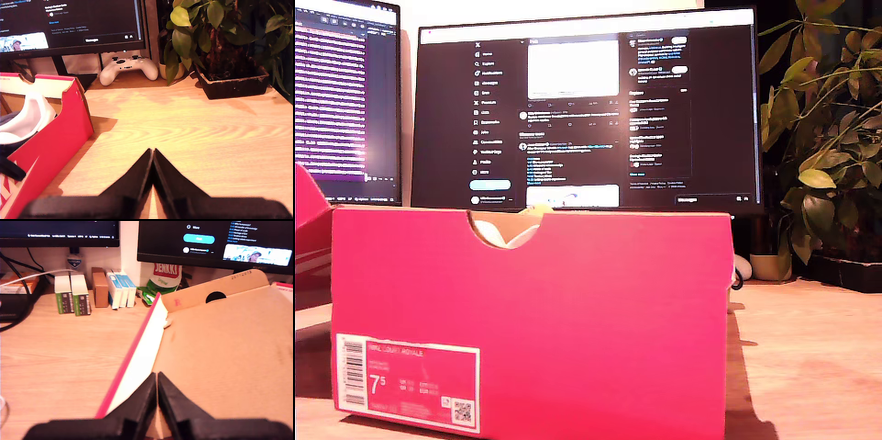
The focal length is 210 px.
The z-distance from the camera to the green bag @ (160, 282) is 58 cm.
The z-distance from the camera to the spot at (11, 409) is 25 cm.
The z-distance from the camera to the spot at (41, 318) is 43 cm.
